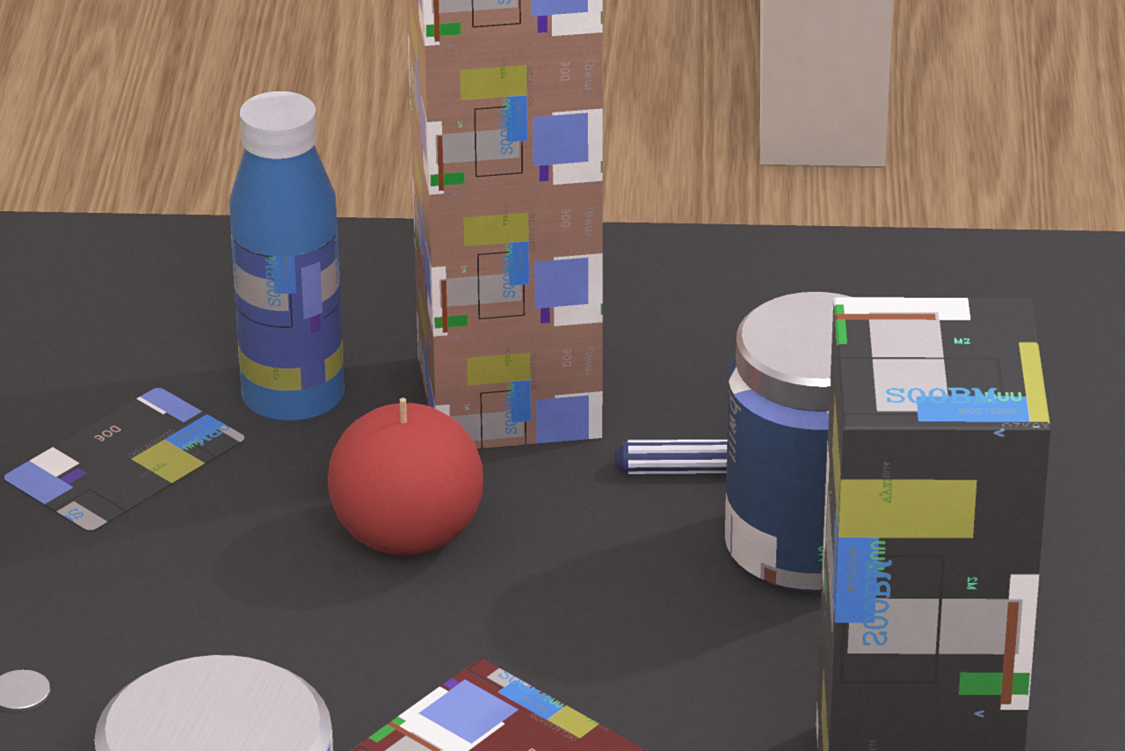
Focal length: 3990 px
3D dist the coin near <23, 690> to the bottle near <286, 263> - 0.21 m
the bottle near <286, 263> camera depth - 1.60 m
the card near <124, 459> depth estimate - 1.62 m
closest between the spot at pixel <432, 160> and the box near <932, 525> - The box near <932, 525>
